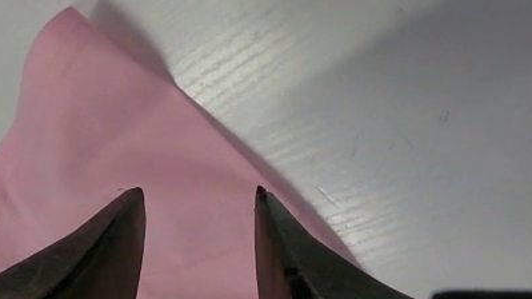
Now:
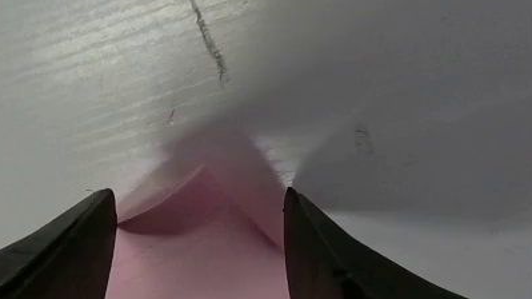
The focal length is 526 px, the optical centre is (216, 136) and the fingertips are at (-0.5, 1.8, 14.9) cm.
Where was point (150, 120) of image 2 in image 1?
[48, 2]
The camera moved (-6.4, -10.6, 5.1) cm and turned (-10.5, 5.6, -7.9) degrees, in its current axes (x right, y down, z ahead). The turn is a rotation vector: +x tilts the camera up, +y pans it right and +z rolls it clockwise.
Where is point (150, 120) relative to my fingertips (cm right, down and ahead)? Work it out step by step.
Match in image 1: (48, 2)
Lens distortion: small
With the camera's turn undone = (48, 2) rotated by (10.5, -5.6, 7.9) degrees = (4, -143)
Shift in y = -143 - 120 = -263 px
Pixels from centre = -143 - 136 = -279 px
Depth = (focal length × move down - pixels from centre × move ahead) / shift = (526 × (-10.6) - (-279) × 5.1) / (-263) = (-5575.6 - (-1422.9)) / (-263) = -4152.7 / (-263) = 15.8 cm
Right of the camera = (x - centre x) × depth / focal length = (150 - 216) × 15.8 / 526 = -2.0 cm
Down from the camera = (y - centre y) × depth / focal length = (120 - 136) × 15.8 / 526 = -0.5 cm
From the fingertips = (right, down, depth) - fingertips = (-2.0, -0.5, 15.8) - (-0.5, 1.8, 14.9) = (-1.5, -2.3, 0.9) cm
Between the fingers? no
